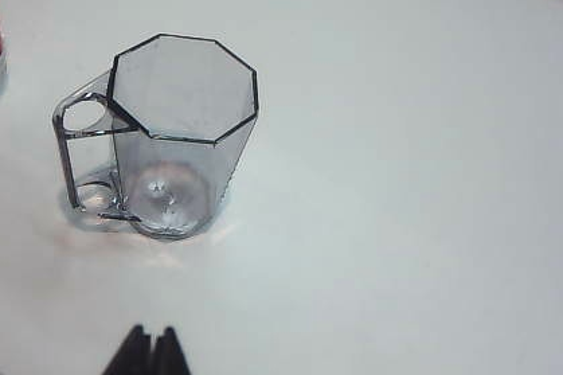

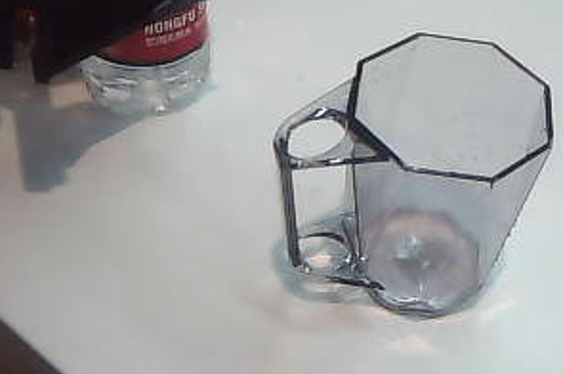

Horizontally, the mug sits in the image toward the right.
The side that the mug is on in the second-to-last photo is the left.
